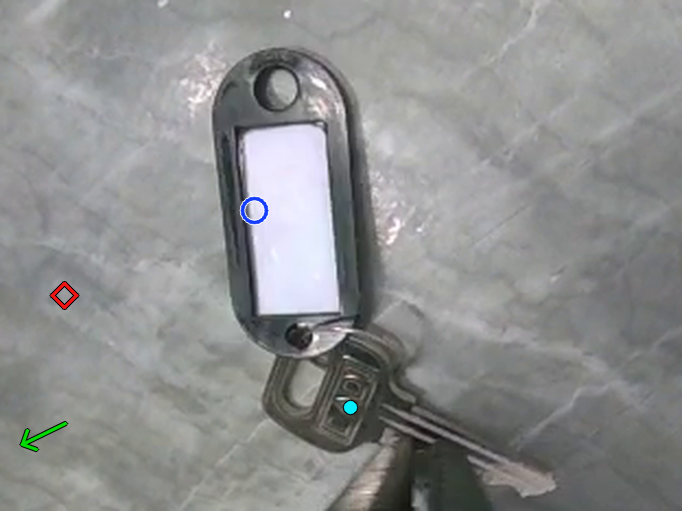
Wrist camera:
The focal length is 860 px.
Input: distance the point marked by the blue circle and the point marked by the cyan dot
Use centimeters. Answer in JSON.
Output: {"estimate_cm": 3.7}
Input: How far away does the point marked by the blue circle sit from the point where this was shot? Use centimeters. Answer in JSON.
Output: {"estimate_cm": 14.8}
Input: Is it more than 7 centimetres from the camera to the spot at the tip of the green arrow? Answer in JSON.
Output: {"estimate": true}
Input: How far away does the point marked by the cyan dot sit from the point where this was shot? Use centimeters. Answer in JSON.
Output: {"estimate_cm": 14.9}
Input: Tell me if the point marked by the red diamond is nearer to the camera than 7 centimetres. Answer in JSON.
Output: {"estimate": false}
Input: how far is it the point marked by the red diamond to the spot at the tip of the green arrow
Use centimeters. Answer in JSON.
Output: {"estimate_cm": 3.4}
